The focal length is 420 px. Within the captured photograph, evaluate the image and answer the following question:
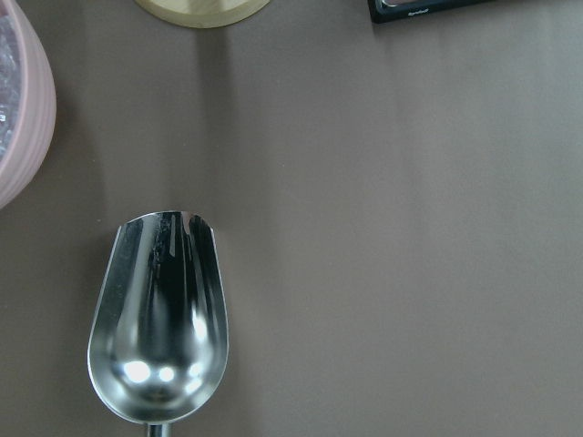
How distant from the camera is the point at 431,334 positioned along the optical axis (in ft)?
1.112

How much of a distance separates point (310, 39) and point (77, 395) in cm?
34.0

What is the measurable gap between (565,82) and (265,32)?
247 mm

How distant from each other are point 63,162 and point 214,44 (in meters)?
0.153

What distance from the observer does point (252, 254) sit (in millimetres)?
338

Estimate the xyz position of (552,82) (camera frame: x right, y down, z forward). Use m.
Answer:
(0.211, -0.110, 0.341)

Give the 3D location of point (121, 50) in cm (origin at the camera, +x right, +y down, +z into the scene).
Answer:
(-13.7, -13.3, 33.6)

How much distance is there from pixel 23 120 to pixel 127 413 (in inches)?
7.82

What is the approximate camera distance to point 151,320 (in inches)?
12.03

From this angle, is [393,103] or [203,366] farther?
[393,103]

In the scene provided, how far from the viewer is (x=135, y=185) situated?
1.102 feet

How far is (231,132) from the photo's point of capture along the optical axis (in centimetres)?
33.7

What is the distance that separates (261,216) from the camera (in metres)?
0.338

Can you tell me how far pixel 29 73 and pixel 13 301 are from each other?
192 millimetres

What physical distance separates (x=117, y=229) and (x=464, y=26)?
12.44 inches

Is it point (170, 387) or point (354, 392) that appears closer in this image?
point (170, 387)

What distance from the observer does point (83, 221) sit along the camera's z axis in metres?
0.335

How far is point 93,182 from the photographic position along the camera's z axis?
0.335 m

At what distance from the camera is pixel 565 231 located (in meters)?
0.341

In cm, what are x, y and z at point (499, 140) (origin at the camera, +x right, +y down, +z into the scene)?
(16.7, -6.2, 34.0)
